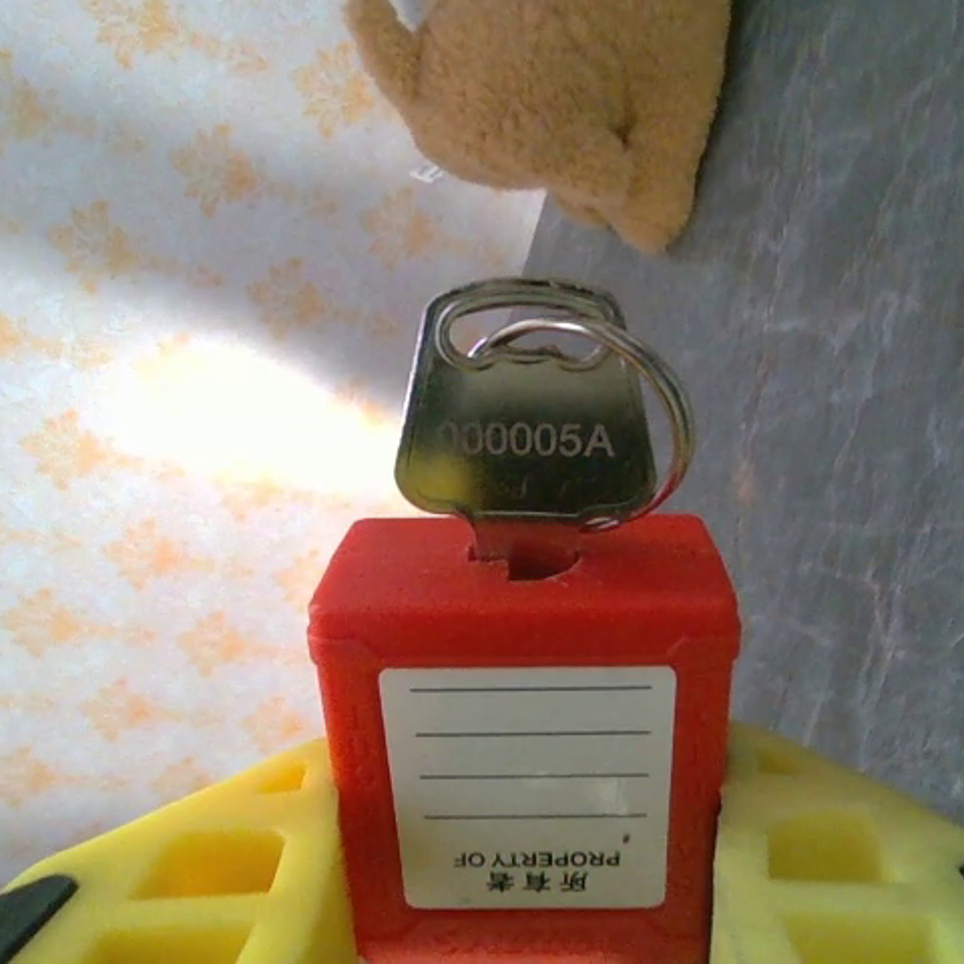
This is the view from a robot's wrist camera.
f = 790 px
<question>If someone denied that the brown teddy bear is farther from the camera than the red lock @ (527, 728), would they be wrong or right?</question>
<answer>Wrong.</answer>
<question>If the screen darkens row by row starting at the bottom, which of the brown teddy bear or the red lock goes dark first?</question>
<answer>The red lock.</answer>
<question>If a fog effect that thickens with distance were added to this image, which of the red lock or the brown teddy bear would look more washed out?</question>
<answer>The brown teddy bear.</answer>
